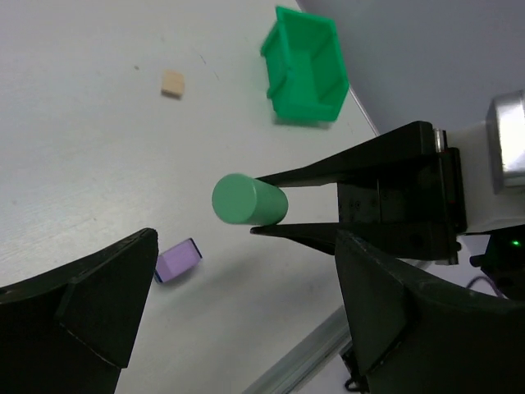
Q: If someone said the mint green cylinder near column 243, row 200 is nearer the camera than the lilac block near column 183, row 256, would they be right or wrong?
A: right
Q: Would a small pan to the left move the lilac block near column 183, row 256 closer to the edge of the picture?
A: no
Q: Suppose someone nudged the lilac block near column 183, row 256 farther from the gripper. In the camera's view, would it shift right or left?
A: left
